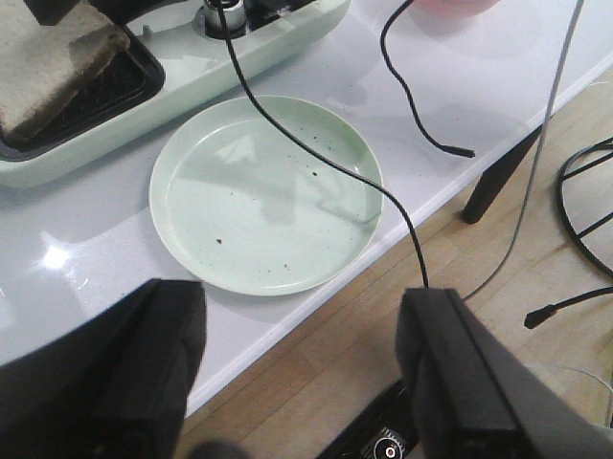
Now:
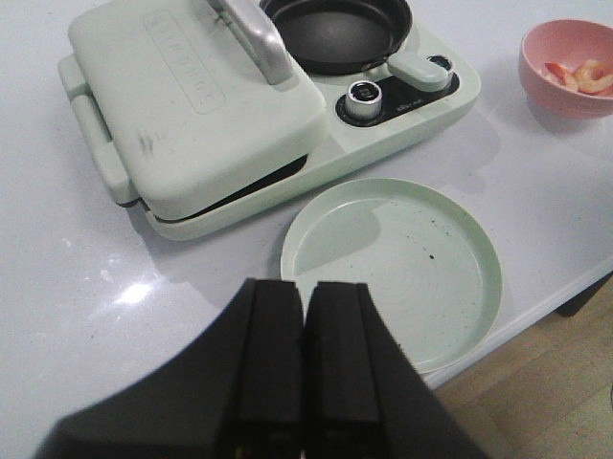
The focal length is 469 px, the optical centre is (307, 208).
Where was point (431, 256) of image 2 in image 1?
[314, 173]
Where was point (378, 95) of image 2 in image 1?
[239, 1]
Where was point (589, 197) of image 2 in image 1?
[466, 97]
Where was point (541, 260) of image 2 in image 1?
[422, 164]
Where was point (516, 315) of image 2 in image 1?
[400, 220]
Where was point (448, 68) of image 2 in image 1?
out of view
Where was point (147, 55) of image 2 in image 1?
out of view
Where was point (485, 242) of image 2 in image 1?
[365, 152]
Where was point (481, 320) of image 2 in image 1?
[365, 230]
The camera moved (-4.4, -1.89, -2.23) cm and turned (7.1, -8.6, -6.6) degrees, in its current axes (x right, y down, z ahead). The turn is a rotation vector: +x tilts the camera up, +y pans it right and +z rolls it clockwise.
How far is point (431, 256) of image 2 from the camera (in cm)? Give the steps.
In image 1: (314, 173)
Lens distortion: small
Without the rotation = (314, 173) rotated by (-7.1, 8.6, 6.6) degrees = (386, 236)
Parallax in x = 386 - 431 = -45 px
Pixels from centre = 386 - 307 = 79 px
Depth = (focal length * move right - pixels from centre * move ahead) / parallax = (469 * (-4.4) - 79 * (-2.23)) / (-45) = (-2063.6 - (-176.17)) / (-45) = -1887.43 / (-45) = 41.9 cm
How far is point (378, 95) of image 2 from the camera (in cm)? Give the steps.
In image 1: (239, 1)
Lens distortion: small
Without the rotation = (239, 1) rotated by (-7.1, 8.6, 6.6) degrees = (331, 66)
Parallax in x = 331 - 378 = -47 px
Pixels from centre = 331 - 307 = 24 px
Depth = (focal length * move right - pixels from centre * move ahead) / parallax = (469 * (-4.4) - 24 * (-2.23)) / (-47) = (-2063.6 - (-53.52)) / (-47) = -2010.08 / (-47) = 42.8 cm
